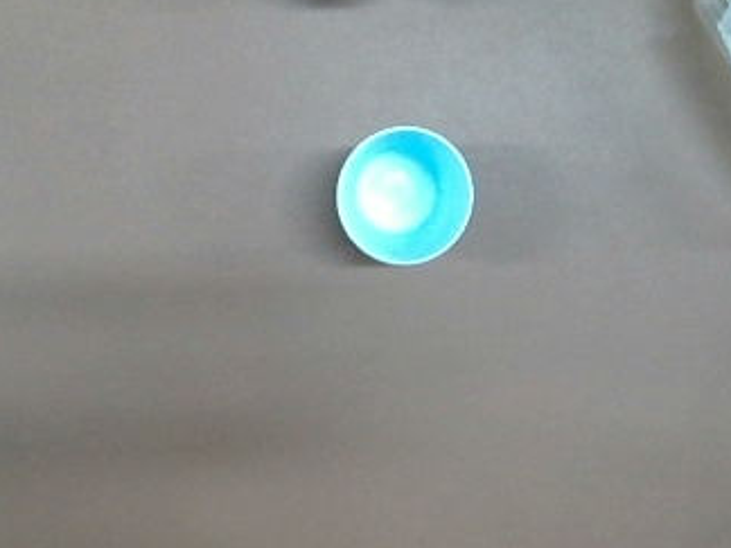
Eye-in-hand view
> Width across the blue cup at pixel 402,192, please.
8.3 cm
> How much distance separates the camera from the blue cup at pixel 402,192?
56.0 cm
